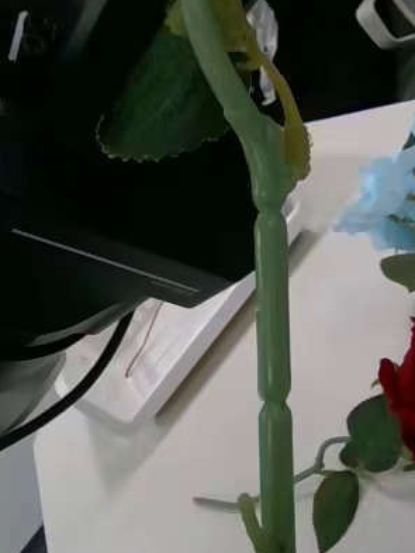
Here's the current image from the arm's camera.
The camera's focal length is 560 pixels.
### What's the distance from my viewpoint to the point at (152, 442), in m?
0.645

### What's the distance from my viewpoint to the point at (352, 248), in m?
0.578

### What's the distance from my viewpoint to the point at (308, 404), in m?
0.471

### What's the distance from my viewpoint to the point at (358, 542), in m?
0.342

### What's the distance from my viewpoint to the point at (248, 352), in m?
0.607

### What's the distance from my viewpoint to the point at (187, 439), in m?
0.590

